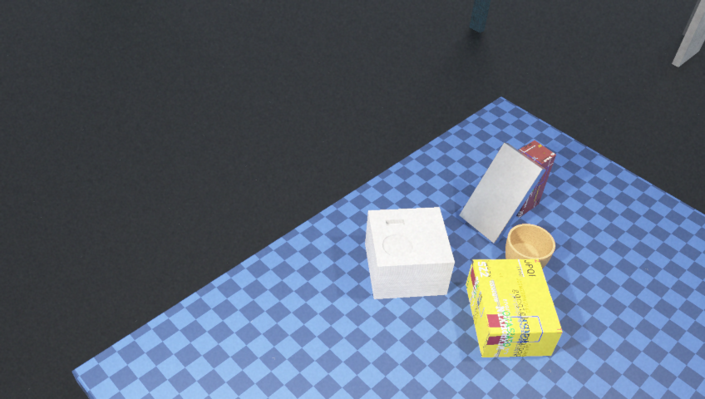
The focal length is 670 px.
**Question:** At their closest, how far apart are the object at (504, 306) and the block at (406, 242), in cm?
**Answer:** 3.0 centimetres

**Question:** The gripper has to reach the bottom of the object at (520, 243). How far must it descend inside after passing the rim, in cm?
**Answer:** 3.5 centimetres

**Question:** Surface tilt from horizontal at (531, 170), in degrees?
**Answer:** 58 deg

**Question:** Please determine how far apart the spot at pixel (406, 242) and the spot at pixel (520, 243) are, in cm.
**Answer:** 20.3 centimetres

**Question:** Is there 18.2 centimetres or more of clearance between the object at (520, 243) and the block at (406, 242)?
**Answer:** No

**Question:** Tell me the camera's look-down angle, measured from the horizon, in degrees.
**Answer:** 45 deg

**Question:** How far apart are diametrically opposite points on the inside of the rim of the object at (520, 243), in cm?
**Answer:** 6.1 centimetres

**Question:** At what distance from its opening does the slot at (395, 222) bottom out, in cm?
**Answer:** 0.9 centimetres

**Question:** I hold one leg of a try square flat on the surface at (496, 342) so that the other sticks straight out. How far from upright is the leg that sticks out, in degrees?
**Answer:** 90 deg

